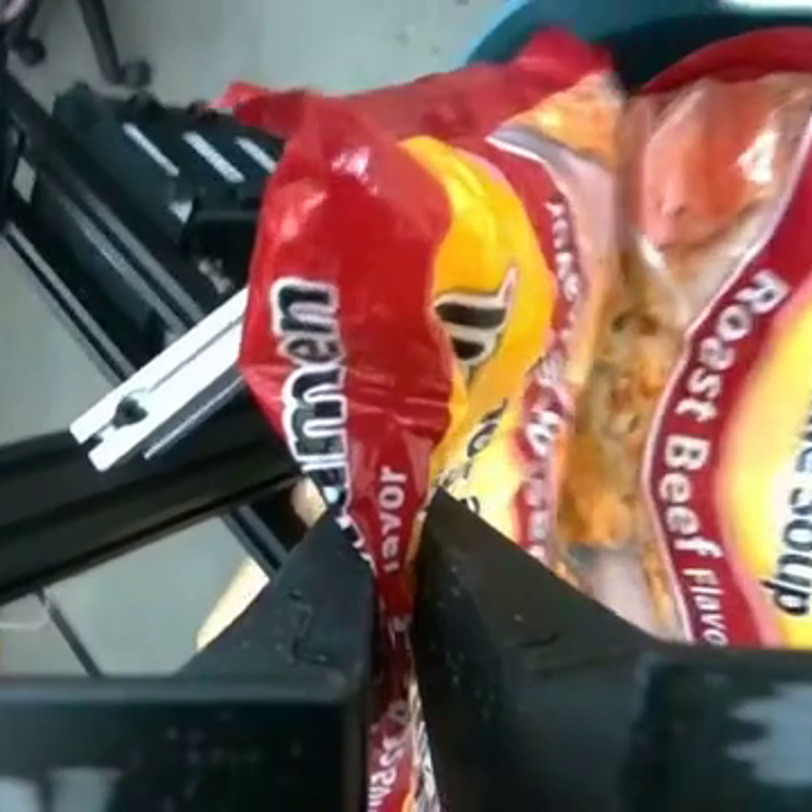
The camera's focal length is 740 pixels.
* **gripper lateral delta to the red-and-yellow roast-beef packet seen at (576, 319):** 3.7 cm right
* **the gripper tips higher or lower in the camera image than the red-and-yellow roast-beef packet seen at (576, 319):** lower
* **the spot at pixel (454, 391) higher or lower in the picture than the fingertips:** higher
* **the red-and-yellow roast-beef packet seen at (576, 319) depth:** 12.8 cm
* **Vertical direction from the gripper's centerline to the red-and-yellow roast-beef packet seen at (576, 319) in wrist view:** up
